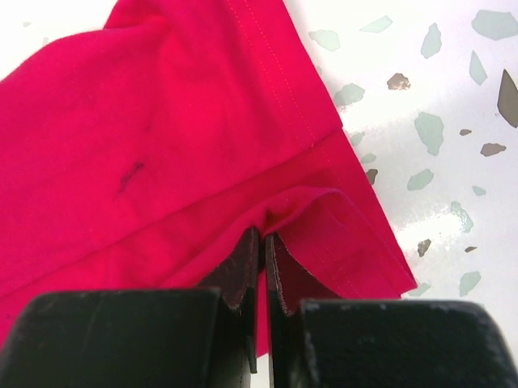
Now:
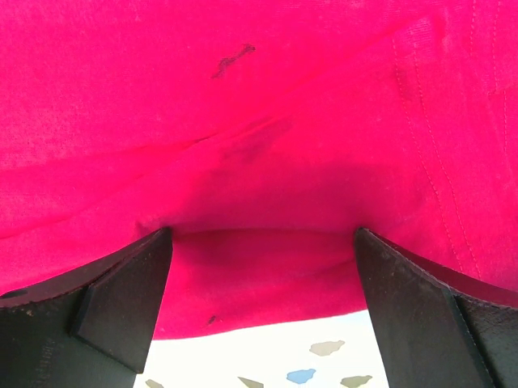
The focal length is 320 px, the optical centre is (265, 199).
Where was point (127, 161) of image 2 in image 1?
out of view
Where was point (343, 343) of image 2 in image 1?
out of view
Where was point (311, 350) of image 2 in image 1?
out of view
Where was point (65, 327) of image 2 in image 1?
on the gripper
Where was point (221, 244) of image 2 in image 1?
out of view
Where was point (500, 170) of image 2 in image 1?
out of view
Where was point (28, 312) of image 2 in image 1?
on the gripper
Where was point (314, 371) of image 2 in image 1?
out of view
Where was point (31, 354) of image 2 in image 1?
on the gripper
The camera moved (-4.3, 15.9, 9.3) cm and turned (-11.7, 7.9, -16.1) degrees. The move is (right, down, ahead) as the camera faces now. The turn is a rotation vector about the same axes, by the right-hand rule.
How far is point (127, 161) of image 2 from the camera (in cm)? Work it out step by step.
Same point in image 1: out of view, so can't triangulate
Depth by eye ≈ 14.6 cm
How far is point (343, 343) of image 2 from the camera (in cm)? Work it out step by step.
Same point in image 1: out of view, so can't triangulate
Depth by eye ≈ 18.0 cm
